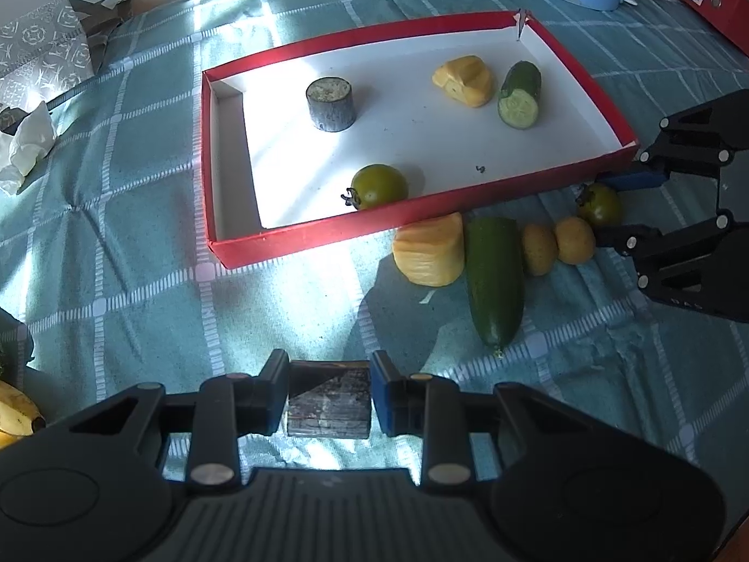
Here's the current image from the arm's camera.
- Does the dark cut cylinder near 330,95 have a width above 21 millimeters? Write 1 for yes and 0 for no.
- 1
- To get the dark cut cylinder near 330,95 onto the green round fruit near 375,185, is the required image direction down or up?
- Down.
